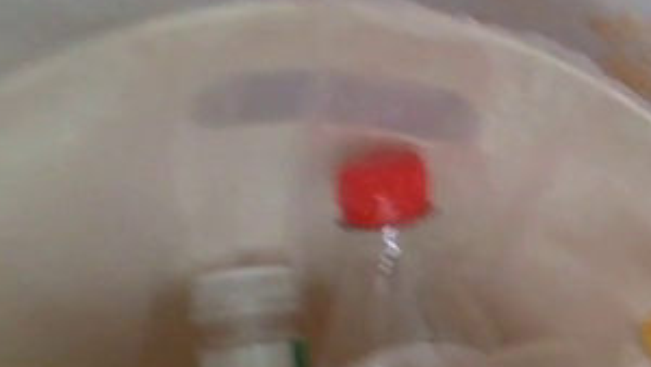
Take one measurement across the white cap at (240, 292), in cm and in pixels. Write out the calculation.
Actual span ~ 3.9 cm
Opposite edges: (191, 299), (299, 285)
Apparent span = sqrt((299 - 191)**2 + (299 - 285)**2) = 109 px
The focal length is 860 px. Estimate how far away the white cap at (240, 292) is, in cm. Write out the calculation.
Distance = focal length * actual span / apparent span = 860 * 3.9 / 109 = 30.8 cm
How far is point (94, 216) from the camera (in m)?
0.247
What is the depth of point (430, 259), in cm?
28.9
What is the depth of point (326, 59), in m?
0.243
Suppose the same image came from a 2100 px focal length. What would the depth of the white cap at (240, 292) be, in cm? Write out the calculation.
Distance = focal length * actual span / apparent span = 2100 * 3.9 / 109 = 75.1 cm
